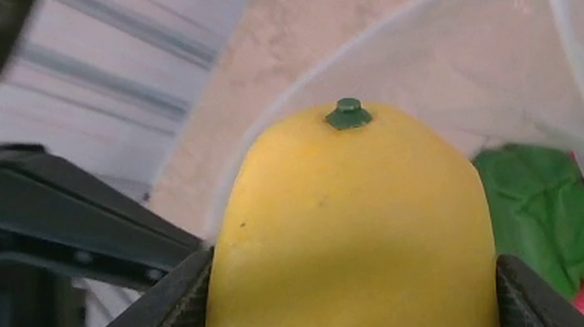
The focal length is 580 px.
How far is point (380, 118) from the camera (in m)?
0.097
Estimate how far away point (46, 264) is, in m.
0.118
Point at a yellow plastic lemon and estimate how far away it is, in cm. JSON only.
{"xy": [352, 320], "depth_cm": 7.6}
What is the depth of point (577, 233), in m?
0.346
